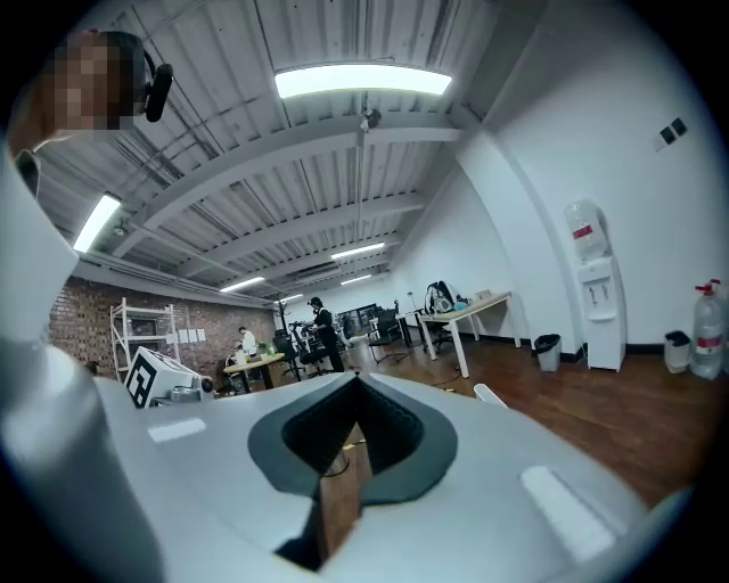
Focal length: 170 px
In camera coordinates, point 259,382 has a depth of 3.8 meters.
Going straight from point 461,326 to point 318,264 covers 4.0 meters.
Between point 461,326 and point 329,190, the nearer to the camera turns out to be point 329,190.
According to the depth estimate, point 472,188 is 1.9 meters from the camera.
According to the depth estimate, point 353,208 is 2.9 meters from the camera.
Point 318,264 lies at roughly 4.9 meters from the camera.
